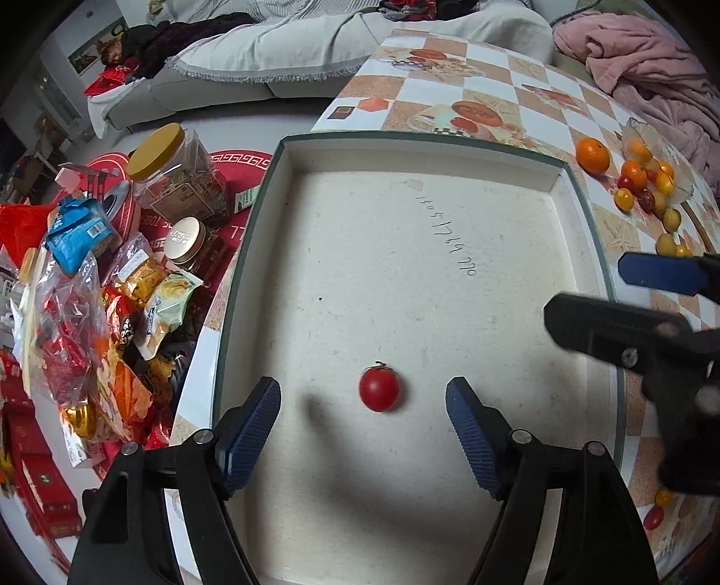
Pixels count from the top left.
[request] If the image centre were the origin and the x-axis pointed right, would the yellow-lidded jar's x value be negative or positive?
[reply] negative
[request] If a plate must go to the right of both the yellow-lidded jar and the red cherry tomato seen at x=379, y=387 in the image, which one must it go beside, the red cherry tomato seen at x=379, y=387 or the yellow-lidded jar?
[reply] the red cherry tomato
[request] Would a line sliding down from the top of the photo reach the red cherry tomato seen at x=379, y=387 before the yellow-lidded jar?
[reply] no
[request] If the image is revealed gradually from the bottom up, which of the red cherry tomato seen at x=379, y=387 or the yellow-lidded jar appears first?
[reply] the red cherry tomato
